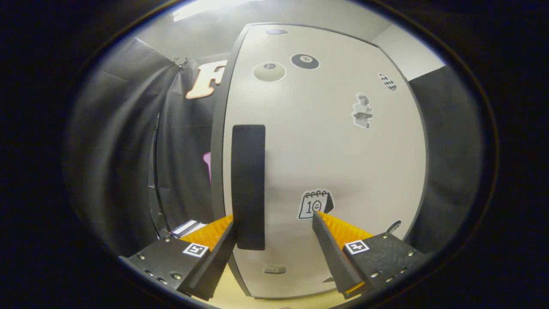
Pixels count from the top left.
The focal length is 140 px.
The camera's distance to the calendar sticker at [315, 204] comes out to 15.5 centimetres.
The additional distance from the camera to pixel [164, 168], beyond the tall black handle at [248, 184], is 46.3 centimetres.
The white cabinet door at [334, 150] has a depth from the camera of 15.5 centimetres.
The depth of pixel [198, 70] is 60.0 centimetres.
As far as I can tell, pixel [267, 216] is 15.2 centimetres from the camera.
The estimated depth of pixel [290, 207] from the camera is 15.4 centimetres.
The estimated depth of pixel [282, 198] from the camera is 15.3 centimetres.
